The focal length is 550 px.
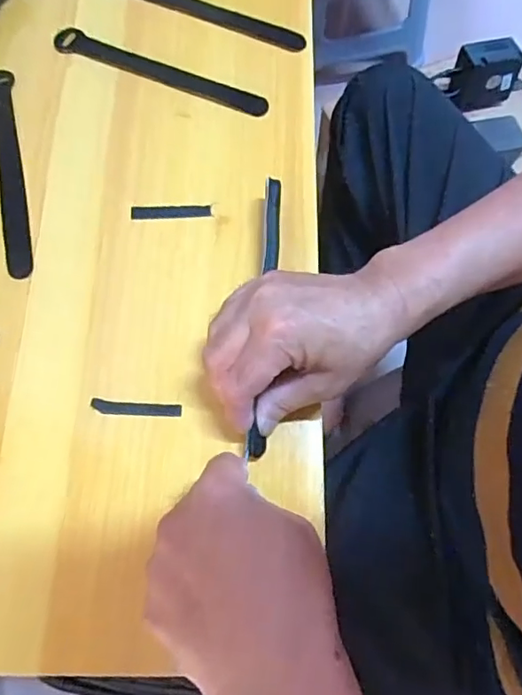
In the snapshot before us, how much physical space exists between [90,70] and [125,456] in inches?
13.26

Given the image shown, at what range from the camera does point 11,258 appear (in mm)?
413

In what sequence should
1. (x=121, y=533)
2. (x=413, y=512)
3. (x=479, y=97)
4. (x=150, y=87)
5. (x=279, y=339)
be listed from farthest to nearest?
(x=479, y=97) > (x=150, y=87) > (x=413, y=512) > (x=121, y=533) > (x=279, y=339)

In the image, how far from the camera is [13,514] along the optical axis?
0.362 m

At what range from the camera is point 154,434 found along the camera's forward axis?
0.368m

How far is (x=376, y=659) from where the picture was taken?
0.372 m

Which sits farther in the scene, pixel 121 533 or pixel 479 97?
pixel 479 97

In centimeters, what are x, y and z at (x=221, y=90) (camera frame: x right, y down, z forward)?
(-3.4, -21.8, 45.8)

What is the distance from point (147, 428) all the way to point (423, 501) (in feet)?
0.707

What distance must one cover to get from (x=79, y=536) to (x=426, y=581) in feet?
0.781

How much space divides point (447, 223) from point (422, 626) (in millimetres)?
272

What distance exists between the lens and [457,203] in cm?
58.1

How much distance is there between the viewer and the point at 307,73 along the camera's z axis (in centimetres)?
46.0

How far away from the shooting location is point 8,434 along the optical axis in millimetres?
375

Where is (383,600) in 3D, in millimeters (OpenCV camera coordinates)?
(85, 176, 382)

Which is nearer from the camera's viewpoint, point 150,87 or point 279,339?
point 279,339

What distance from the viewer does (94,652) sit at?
0.326 metres

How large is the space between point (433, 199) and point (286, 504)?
386 millimetres

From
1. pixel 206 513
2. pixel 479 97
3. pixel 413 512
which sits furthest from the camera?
pixel 479 97

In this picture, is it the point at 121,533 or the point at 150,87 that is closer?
the point at 121,533

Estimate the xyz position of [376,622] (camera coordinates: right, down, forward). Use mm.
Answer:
(79, 188, 377)

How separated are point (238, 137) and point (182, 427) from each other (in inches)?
9.56

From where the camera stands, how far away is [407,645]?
0.373 meters
